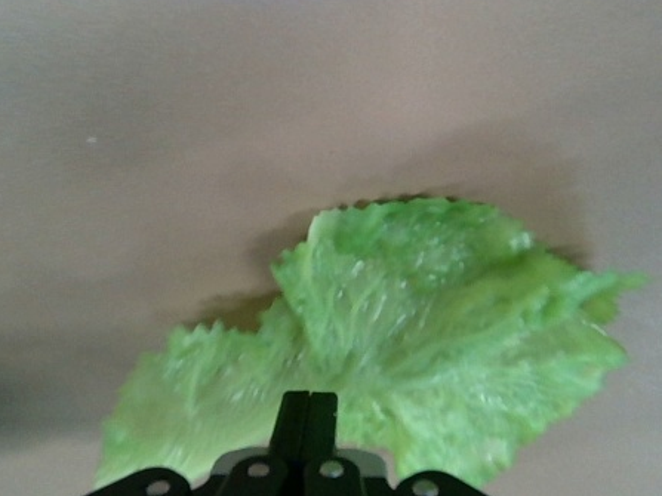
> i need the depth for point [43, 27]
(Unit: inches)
5.2 inches
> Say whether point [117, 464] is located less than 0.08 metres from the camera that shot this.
no
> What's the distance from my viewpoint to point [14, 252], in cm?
16.9 centimetres
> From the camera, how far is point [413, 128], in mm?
147 millimetres
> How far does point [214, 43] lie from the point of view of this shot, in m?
0.134 metres
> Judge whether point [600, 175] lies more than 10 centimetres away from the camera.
yes
